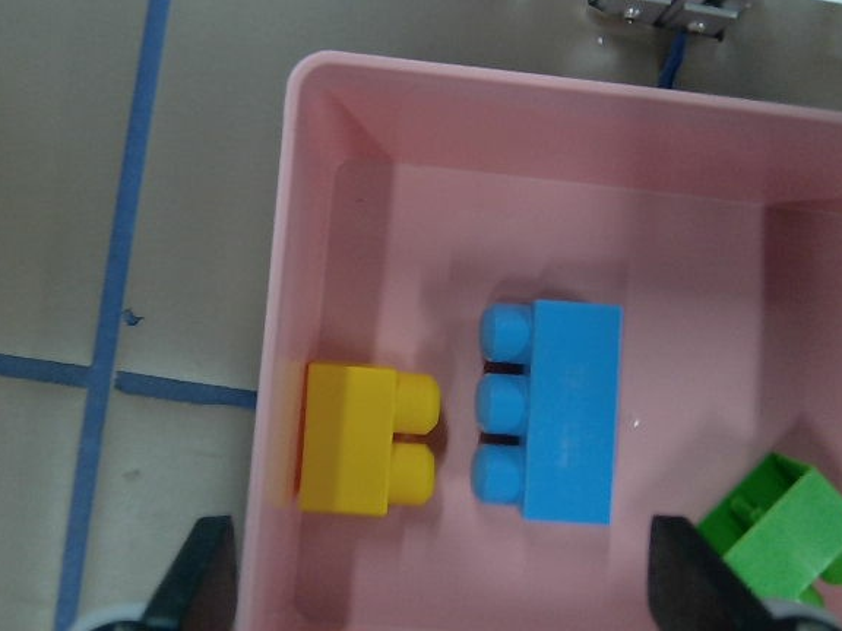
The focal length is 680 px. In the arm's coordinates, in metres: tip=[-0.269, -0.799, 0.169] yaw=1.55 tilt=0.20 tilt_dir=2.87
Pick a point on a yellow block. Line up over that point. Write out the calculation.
Yellow block: pixel (355, 471)
Spot straight below the gripper: (410, 440)
Offset right in the picture ≈ -0.024 m
Offset up in the picture ≈ -0.010 m
Picture right, in the arm's axes = (cos(yaw), sin(yaw)) = (cos(1.55), sin(1.55)) = (0.021, 1.000)
Picture up, in the arm's axes = (-sin(yaw), cos(yaw)) = (-1.000, 0.021)
Move = offset right × picture right + offset up × picture up = -0.024 × (0.021, 1.000) + (-0.010) × (-1.000, 0.021) = (0.009, -0.024) m
New position = tip + move = (-0.269, -0.799) + (0.009, -0.024) = (-0.260, -0.823) m
Distance to move = √(0.009² + (-0.024)²) = 0.026 m
Lined up before the move (within 0.02 m)? 0.026 ≥ 0.02, so no
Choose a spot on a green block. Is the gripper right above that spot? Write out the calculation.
Green block: pixel (785, 529)
Spot straight below the gripper: (410, 440)
Offset right in the picture ≈ 0.162 m
Offset up in the picture ≈ -0.041 m
Picture right, in the arm's axes = (cos(yaw), sin(yaw)) = (cos(1.55), sin(1.55)) = (0.021, 1.000)
Picture up, in the arm's axes = (-sin(yaw), cos(yaw)) = (-1.000, 0.021)
Move = offset right × picture right + offset up × picture up = 0.162 × (0.021, 1.000) + (-0.041) × (-1.000, 0.021) = (0.044, 0.161) m
New position = tip + move = (-0.269, -0.799) + (0.044, 0.161) = (-0.225, -0.638) m
Distance to move = √(0.044² + 0.161²) = 0.167 m
Lined up (within 0.02 m)? 0.167 ≥ 0.02, so no
